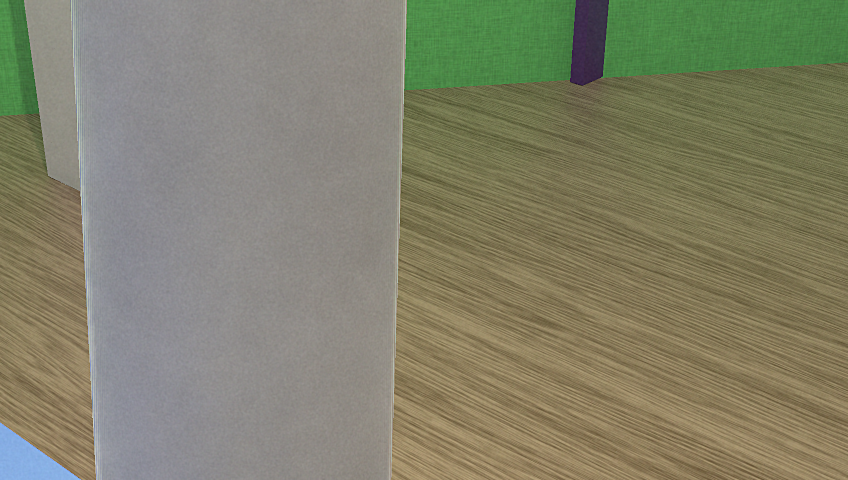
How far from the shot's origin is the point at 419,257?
104.92 inches

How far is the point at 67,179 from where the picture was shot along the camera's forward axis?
2.950 meters

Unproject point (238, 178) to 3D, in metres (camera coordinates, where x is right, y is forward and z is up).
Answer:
(-0.041, 0.272, 0.014)

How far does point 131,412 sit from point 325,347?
0.164 feet

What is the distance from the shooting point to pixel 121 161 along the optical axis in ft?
0.911

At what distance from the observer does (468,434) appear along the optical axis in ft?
6.889

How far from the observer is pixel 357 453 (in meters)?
0.310

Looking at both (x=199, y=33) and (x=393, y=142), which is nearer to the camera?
(x=199, y=33)

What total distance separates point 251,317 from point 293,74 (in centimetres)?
5.7

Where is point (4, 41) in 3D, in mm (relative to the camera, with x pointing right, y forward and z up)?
(-1109, 3272, 525)

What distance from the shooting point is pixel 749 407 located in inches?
85.89

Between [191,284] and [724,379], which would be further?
[724,379]

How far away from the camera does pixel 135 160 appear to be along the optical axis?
0.900 ft

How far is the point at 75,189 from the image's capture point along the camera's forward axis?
2.948m

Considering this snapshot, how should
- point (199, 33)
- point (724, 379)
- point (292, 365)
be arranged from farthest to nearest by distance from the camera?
point (724, 379)
point (292, 365)
point (199, 33)

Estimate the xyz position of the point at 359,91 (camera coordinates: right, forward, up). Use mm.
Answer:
(-14, 278, 33)

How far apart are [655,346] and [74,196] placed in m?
1.414

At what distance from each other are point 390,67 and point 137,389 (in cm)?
9.7

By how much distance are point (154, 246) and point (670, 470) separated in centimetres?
183.9

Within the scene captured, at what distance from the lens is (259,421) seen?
0.292 metres

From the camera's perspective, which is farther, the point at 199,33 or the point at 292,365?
the point at 292,365

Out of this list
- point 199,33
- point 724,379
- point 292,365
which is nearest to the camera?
point 199,33
